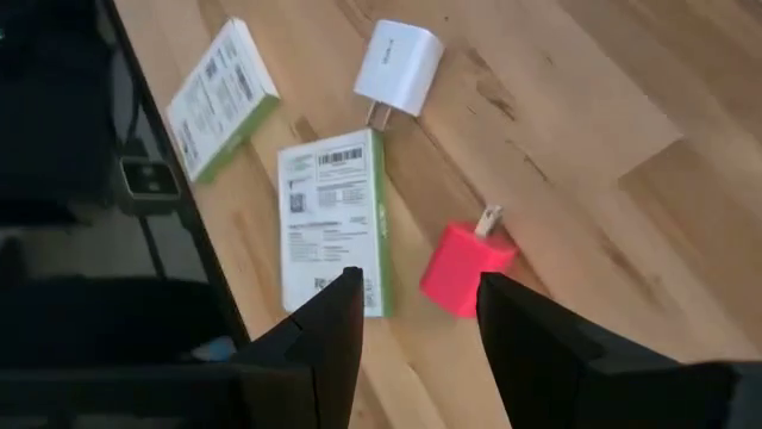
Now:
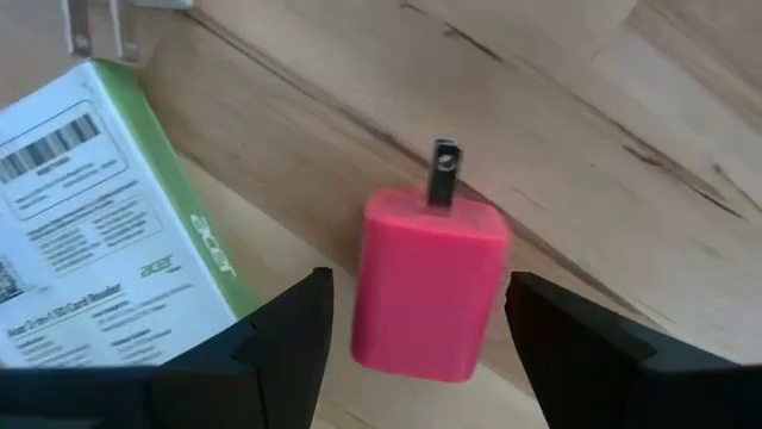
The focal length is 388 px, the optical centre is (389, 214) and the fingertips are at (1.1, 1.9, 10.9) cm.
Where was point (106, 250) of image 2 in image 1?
[342, 205]
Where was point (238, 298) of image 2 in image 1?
[382, 249]
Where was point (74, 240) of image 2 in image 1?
[332, 196]
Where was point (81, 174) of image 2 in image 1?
[347, 170]
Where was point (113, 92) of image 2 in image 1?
[373, 142]
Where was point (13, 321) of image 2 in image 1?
[293, 222]
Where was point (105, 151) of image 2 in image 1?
[359, 164]
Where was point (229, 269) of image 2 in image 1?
[384, 234]
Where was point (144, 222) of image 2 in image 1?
[361, 198]
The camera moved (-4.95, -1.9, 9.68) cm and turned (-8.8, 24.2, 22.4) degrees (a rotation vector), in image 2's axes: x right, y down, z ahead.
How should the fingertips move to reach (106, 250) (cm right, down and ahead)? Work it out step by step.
In image 1: (342, 205)
Lens distortion: small
Without the rotation = (342, 205) rotated by (8.8, -24.2, -22.4) degrees = (145, 197)
Parallax in y = 197 - 250 = -53 px
Pixels from centre = 197 - 214 = -17 px
Depth = (focal length × move down - pixels from centre × move ahead) / parallax = (388 × (-1.9) - (-17) × 9.68) / (-53) = (-737.2 - (-164.56)) / (-53) = -572.64 / (-53) = 10.8 cm
Right of the camera = (x - centre x) × depth / focal length = (106 - 389) × 10.8 / 388 = -7.9 cm
Down from the camera = (y - centre y) × depth / focal length = (250 - 214) × 10.8 / 388 = 1.0 cm
Offset = (right, down, depth) - fingertips = (-7.9, 1.0, 10.8) - (1.1, 1.9, 10.9) = (-9.0, -0.9, -0.1) cm
Between the fingers? no
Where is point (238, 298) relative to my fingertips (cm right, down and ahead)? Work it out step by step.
In image 1: (382, 249)
Lens distortion: small
Without the rotation = (382, 249) rotated by (8.8, -24.2, -22.4) degrees = (215, 225)
Parallax in y = 225 - 298 = -73 px
Pixels from centre = 225 - 214 = 11 px
Depth = (focal length × move down - pixels from centre × move ahead) / parallax = (388 × (-1.9) - 11 × 9.68) / (-73) = (-737.2 - 106.48) / (-73) = -843.68 / (-73) = 11.6 cm
Right of the camera = (x - centre x) × depth / focal length = (238 - 389) × 11.6 / 388 = -4.5 cm
Down from the camera = (y - centre y) × depth / focal length = (298 - 214) × 11.6 / 388 = 2.5 cm
Offset = (right, down, depth) - fingertips = (-4.5, 2.5, 11.6) - (1.1, 1.9, 10.9) = (-5.6, 0.6, 0.7) cm
Between the fingers? no
